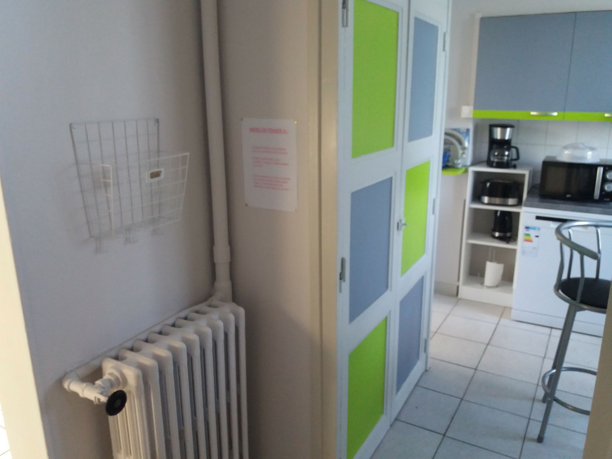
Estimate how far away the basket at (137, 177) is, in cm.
136.7
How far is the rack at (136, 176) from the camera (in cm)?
136.7
